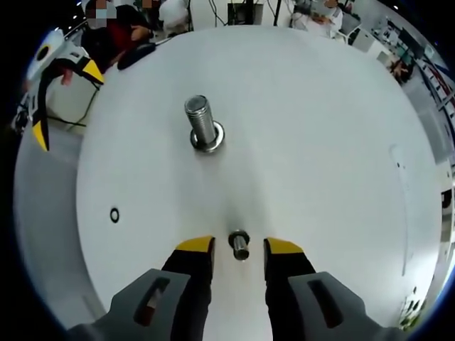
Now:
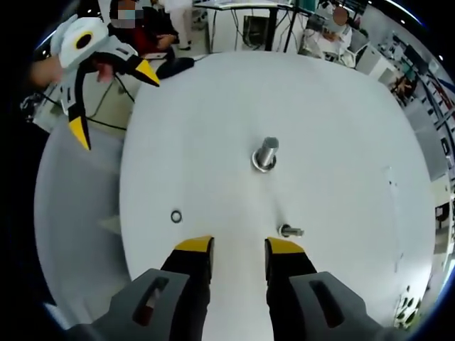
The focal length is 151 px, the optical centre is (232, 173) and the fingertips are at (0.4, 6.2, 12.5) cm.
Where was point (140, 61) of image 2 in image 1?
[87, 62]
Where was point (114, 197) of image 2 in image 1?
[73, 196]
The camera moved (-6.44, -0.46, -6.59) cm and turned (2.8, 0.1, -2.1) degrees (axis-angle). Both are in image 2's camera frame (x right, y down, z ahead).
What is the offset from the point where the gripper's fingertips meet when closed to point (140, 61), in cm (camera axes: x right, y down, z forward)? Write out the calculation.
Same point in image 1: (87, 62)
Lens distortion: too large to triangulate
Depth by eye ≈ 13.6 cm
Right of the camera ≈ -12.9 cm
Down from the camera ≈ -15.7 cm
Offset = (right, down, depth) − fingertips = (-12.9, -15.7, 13.6) − (0.4, 6.2, 12.5) = (-13.3, -21.9, 1.1) cm
Between the fingers? no
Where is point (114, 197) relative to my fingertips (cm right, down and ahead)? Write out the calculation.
Same point in image 1: (73, 196)
Lens distortion: too large to triangulate
Depth by eye ≈ 21.8 cm
Right of the camera ≈ -22.1 cm
Down from the camera ≈ 4.4 cm
Offset = (right, down, depth) − fingertips = (-22.1, 4.4, 21.8) − (0.4, 6.2, 12.5) = (-22.5, -1.8, 9.3) cm
Between the fingers? no
